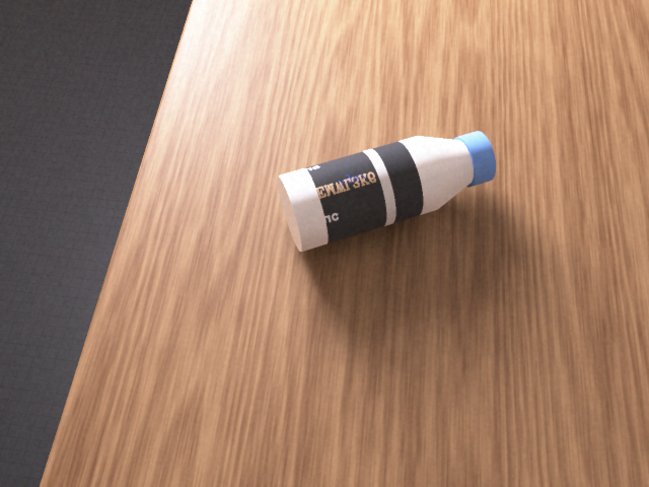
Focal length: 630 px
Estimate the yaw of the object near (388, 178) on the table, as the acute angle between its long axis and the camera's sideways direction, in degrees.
About 19 deg
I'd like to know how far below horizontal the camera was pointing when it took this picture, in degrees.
About 61 deg
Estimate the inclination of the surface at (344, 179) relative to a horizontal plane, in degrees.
About 5 deg
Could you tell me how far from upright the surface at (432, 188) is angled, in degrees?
About 35 deg
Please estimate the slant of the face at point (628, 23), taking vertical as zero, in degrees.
About 90 deg
